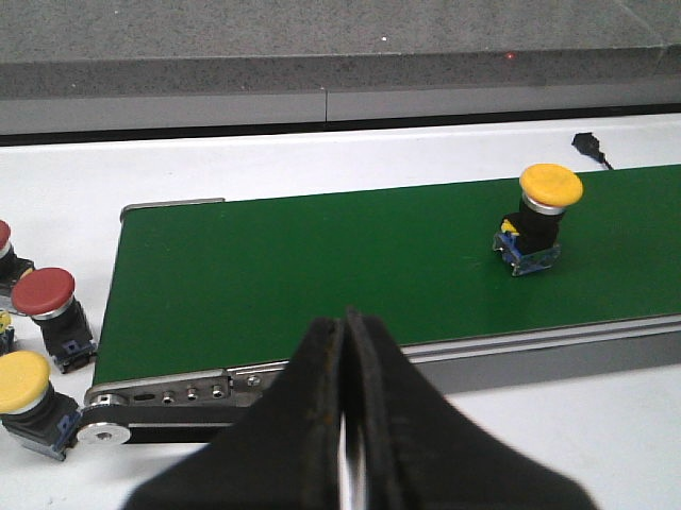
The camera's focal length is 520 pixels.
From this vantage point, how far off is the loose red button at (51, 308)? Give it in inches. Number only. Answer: 13.3
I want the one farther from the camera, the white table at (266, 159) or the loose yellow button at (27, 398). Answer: white table
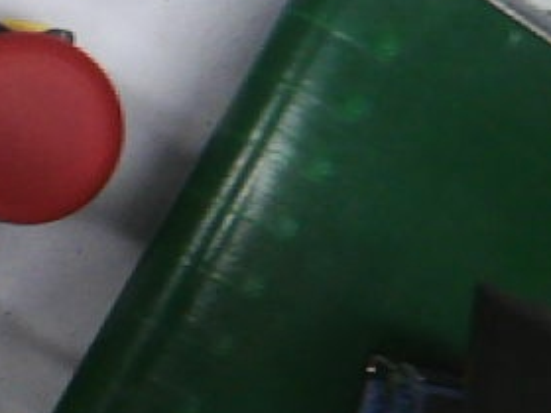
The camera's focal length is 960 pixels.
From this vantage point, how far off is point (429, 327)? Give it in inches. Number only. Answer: 8.9
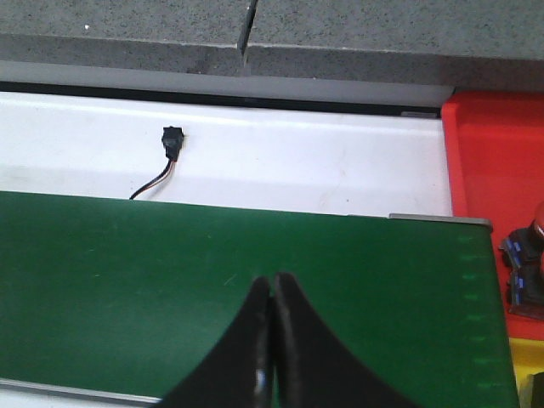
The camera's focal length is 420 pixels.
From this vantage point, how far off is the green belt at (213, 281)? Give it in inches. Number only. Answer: 12.4
